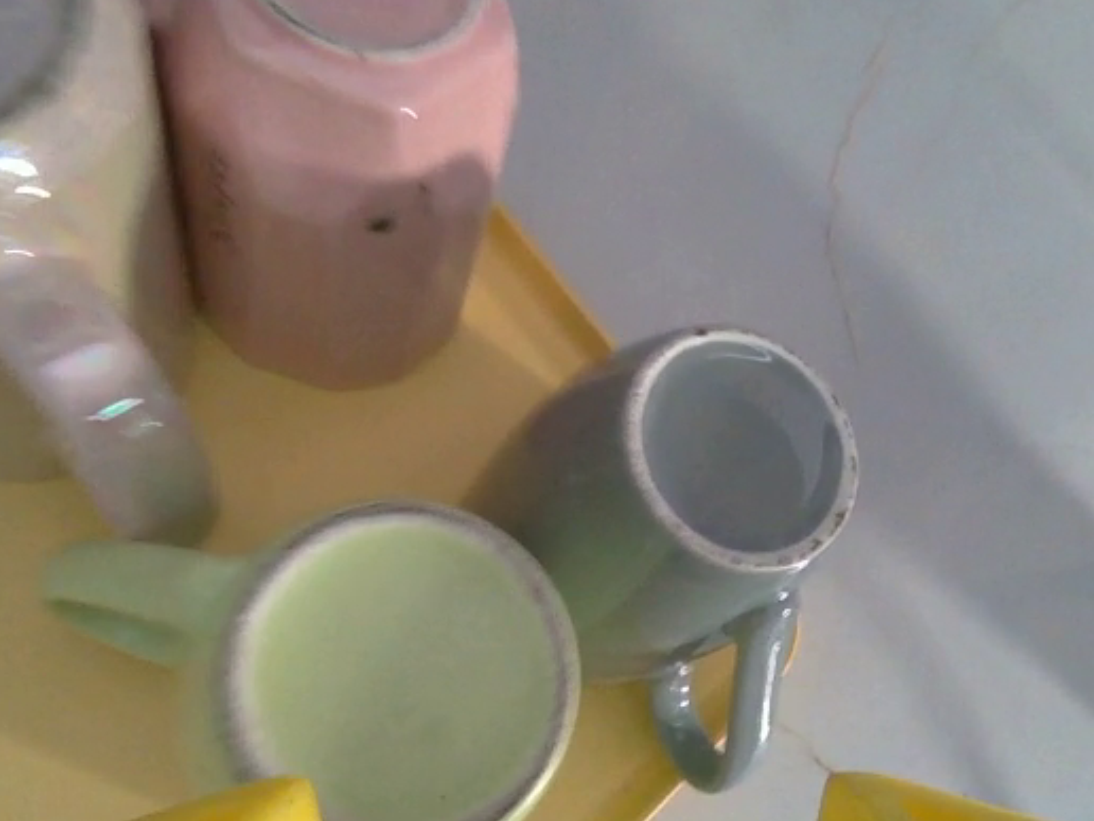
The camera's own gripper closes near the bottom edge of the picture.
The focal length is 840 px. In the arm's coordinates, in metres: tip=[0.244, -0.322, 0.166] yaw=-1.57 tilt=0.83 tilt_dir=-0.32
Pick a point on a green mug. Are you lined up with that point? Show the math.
Green mug: at (382, 656)
Where the gripper would land, going straight down: (483, 810)
Offset right in the picture ≈ -0.017 m
Offset up in the picture ≈ 0.023 m
Picture right, in the arm's axes = (cos(yaw), sin(yaw)) = (cos(-1.57), sin(-1.57)) = (0.001, -1.000)
Picture up, in the arm's axes = (-sin(yaw), cos(yaw)) = (1.000, 0.001)
Move = offset right · picture right + offset up · picture up = -0.017 · (0.001, -1.000) + 0.023 · (1.000, 0.001) = (0.023, 0.017) m
Goal = tip + move = (0.244, -0.322) + (0.023, 0.017) = (0.267, -0.305) m
Distance to move = √(0.023² + 0.017²) = 0.029 m
Lined up (within 0.02 m)? 0.029 ≥ 0.02, so no
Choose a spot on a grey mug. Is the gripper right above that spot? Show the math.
Grey mug: at (679, 484)
Where the gripper would land, going straight down: (483, 810)
Offset right in the picture ≈ 0.038 m
Offset up in the picture ≈ 0.059 m
Picture right, in the arm's axes = (cos(yaw), sin(yaw)) = (cos(-1.57), sin(-1.57)) = (0.001, -1.000)
Picture up, in the arm's axes = (-sin(yaw), cos(yaw)) = (1.000, 0.001)
Move = offset right · picture right + offset up · picture up = 0.038 · (0.001, -1.000) + 0.059 · (1.000, 0.001) = (0.059, -0.038) m
Goal = tip + move = (0.244, -0.322) + (0.059, -0.038) = (0.303, -0.360) m
Distance to move = √(0.059² + (-0.038)²) = 0.070 m
Lined up (within 0.02 m)? 0.070 ≥ 0.02, so no
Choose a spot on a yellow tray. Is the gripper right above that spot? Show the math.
Yellow tray: at (26, 739)
Where the gripper would land, going straight down: (483, 810)
Offset right in the picture ≈ -0.089 m
Offset up in the picture ≈ 0.015 m
Picture right, in the arm's axes = (cos(yaw), sin(yaw)) = (cos(-1.57), sin(-1.57)) = (0.001, -1.000)
Picture up, in the arm's axes = (-sin(yaw), cos(yaw)) = (1.000, 0.001)
Move = offset right · picture right + offset up · picture up = -0.089 · (0.001, -1.000) + 0.015 · (1.000, 0.001) = (0.015, 0.089) m
Goal = tip + move = (0.244, -0.322) + (0.015, 0.089) = (0.259, -0.233) m
Distance to move = √(0.015² + 0.089²) = 0.090 m
Lined up (within 0.02 m)? 0.090 ≥ 0.02, so no
